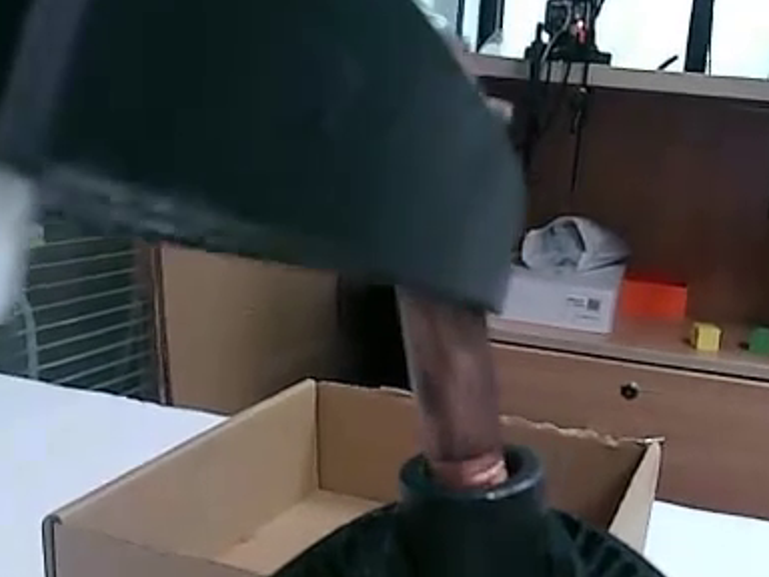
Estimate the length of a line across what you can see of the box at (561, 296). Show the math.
True span ≈ 7.6 cm
Edges: (558, 328), (565, 272)
Span in pixels = sqrt((565 - 558)^2 + (328 - 272)^2) = 56 px
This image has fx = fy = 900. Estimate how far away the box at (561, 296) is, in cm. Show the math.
Distance from the camera = focal length * true span / span in pixels = 900 * 7.6 / 56 = 122.1 cm
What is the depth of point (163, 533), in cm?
30.8
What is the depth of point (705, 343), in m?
1.18
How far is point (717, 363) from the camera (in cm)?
113.0
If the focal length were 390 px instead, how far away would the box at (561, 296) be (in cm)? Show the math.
Distance from the camera = focal length * true span / span in pixels = 390 * 7.6 / 56 = 52.9 cm
